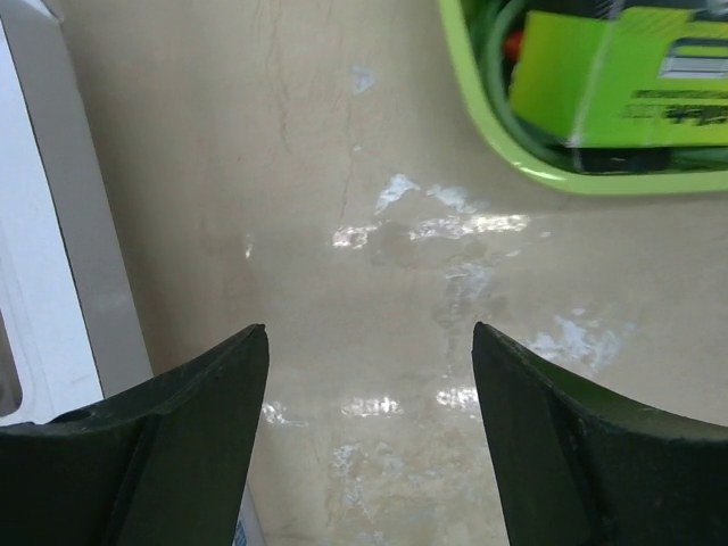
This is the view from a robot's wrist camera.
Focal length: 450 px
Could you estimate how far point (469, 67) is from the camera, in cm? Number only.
19.1
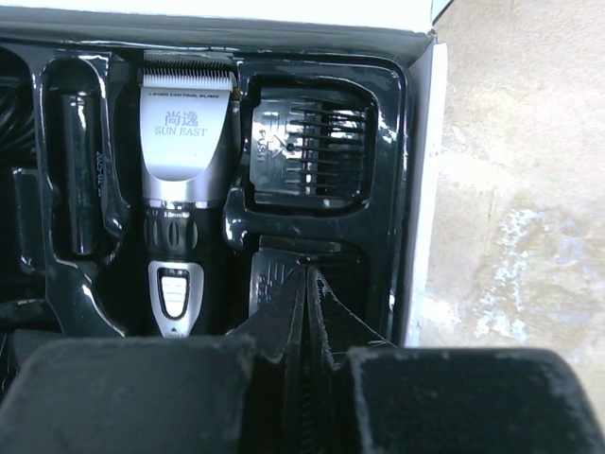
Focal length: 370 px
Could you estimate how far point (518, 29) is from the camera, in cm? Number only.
18.1
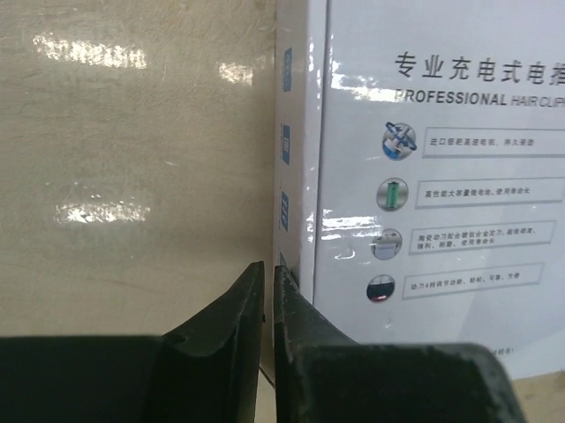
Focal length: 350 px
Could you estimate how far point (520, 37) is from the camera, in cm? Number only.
12.9
